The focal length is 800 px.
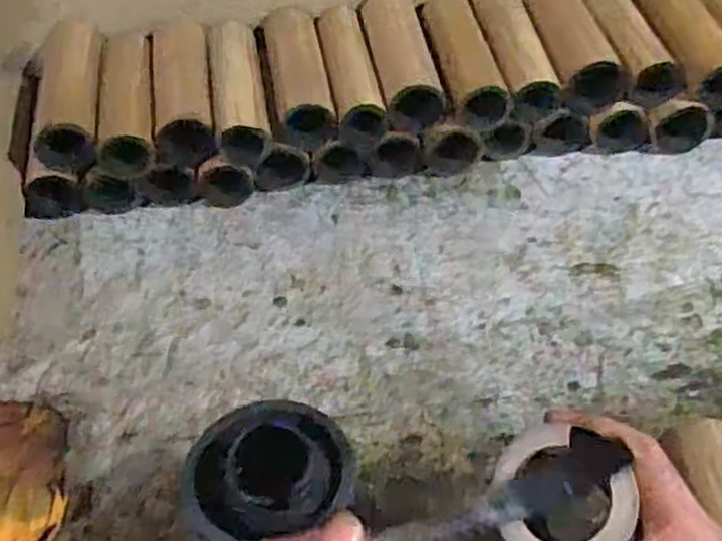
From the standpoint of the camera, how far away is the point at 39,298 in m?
0.709

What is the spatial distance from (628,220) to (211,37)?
0.450 meters

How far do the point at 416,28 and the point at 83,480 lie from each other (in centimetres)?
52.2

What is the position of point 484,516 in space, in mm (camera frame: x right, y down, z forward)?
(47, 94, 305)

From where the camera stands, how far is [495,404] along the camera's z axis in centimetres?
60.6

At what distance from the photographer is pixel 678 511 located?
33.9cm

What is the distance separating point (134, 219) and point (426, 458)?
38.1 cm

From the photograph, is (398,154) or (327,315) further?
(398,154)

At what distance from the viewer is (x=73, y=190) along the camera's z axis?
2.544ft

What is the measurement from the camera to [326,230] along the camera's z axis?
29.62 inches

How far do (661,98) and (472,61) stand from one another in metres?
0.180

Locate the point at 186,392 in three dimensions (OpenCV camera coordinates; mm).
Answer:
(-139, 98, 632)

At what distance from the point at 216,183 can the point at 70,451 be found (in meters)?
0.294

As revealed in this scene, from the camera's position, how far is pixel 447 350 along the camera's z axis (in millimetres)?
646

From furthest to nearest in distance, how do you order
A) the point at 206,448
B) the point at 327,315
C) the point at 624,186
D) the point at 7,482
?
the point at 624,186 → the point at 327,315 → the point at 7,482 → the point at 206,448

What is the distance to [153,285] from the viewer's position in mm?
717

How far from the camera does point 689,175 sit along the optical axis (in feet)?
2.509

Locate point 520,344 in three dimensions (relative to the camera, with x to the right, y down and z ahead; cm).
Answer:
(12.9, 6.0, 64.7)

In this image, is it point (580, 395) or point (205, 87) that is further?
point (205, 87)

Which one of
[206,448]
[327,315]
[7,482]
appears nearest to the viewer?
[206,448]

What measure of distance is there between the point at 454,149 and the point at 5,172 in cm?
42.9

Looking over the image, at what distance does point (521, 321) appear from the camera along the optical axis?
66.4 centimetres

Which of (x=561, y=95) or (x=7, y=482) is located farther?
(x=561, y=95)
